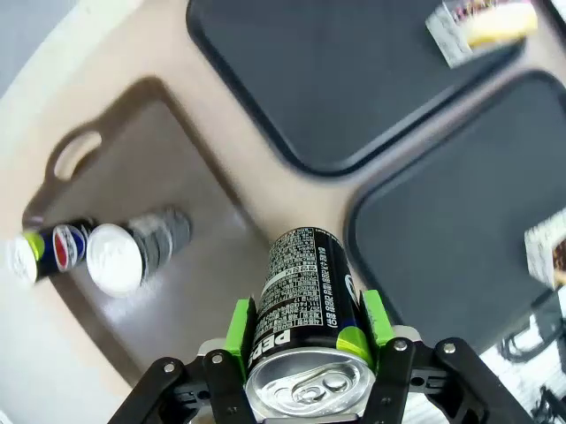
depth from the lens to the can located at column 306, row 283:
0.12 m
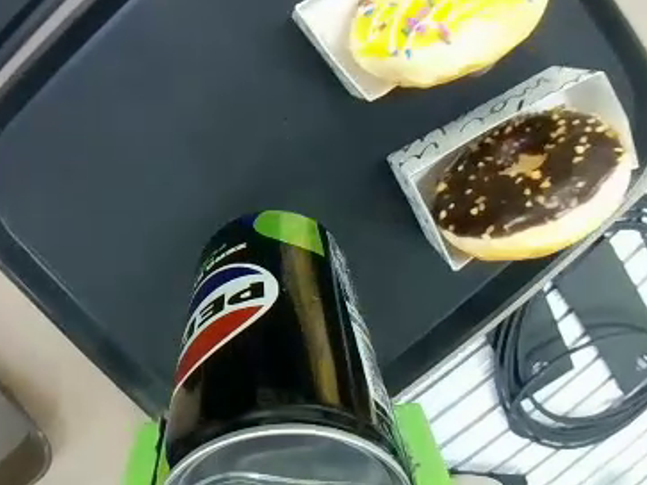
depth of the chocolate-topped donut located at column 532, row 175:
0.26 m
